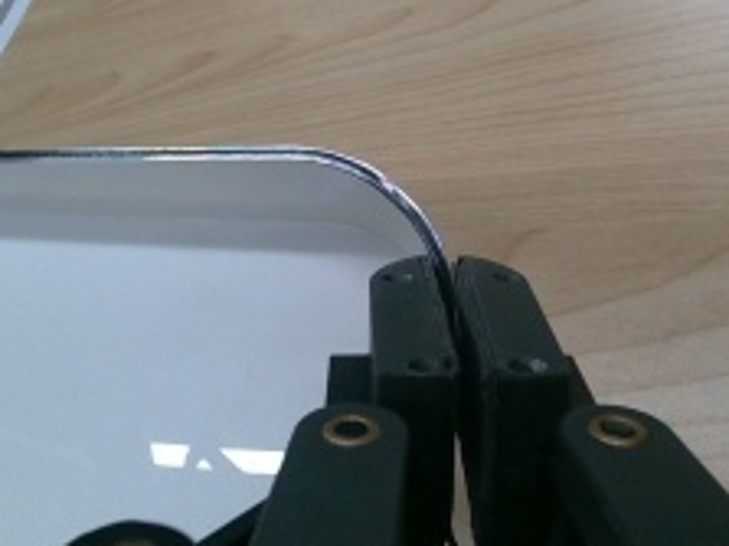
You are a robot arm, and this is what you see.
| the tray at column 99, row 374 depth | 0.164 m |
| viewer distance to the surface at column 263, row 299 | 0.156 m |
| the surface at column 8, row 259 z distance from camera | 0.179 m |
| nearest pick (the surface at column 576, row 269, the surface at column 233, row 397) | The surface at column 233, row 397 |
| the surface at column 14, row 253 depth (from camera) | 0.180 m |
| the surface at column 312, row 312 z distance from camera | 0.149 m |
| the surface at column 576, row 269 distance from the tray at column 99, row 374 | 0.115 m |
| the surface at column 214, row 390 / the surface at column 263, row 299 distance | 0.022 m |
